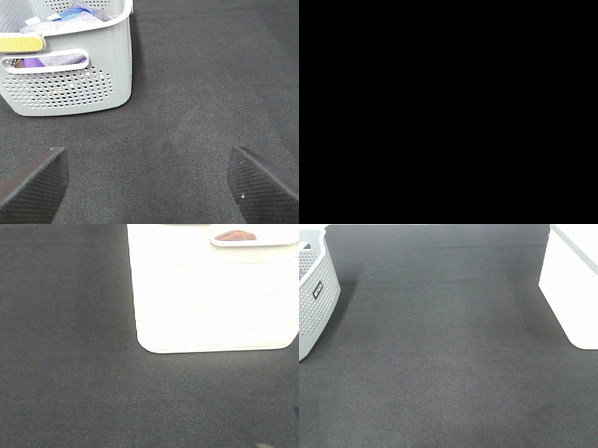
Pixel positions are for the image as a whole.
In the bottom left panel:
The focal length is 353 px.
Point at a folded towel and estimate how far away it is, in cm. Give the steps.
Position in the image: (234, 234)
Endpoints: (218, 235), (254, 235)
Size in the image = 254 - 218 = 36 px
True size ≈ 3.5 cm
Depth = focal length * true size / size in the image = 353 * 3.5 / 36 = 34.3 cm
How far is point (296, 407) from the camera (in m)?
0.436
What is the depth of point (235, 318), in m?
0.430
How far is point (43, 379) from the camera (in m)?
0.455
